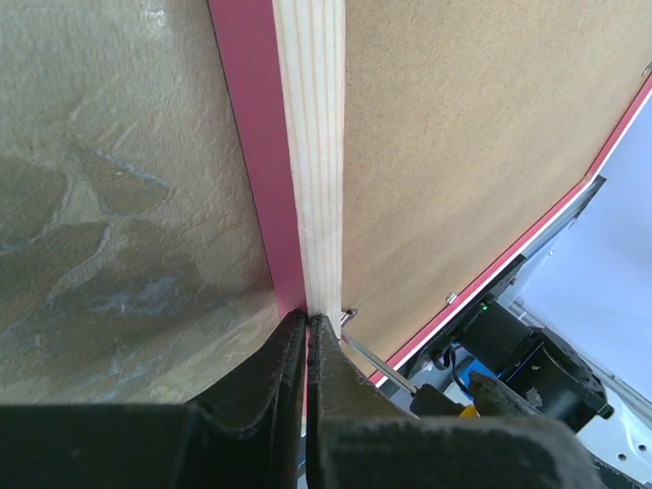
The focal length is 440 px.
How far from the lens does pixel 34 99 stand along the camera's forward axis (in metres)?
0.066

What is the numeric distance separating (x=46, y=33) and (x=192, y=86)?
0.025m

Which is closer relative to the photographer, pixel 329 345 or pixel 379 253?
pixel 329 345

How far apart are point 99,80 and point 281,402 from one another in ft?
0.205

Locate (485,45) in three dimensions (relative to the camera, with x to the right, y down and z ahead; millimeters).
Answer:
(47, -59, 128)

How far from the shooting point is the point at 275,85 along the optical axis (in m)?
0.076

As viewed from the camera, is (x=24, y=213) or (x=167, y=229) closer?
(x=24, y=213)

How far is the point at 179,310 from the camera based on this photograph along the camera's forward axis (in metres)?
0.125

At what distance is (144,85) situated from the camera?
0.076m

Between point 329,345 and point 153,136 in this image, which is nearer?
point 153,136

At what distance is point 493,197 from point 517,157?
0.026 m

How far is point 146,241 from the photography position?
100 millimetres

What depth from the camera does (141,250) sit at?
10.0 cm

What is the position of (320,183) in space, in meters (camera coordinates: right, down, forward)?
(-0.001, -0.014, 0.099)

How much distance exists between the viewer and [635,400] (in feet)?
2.203

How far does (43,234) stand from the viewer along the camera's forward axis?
0.266ft

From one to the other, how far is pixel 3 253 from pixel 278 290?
0.273 ft
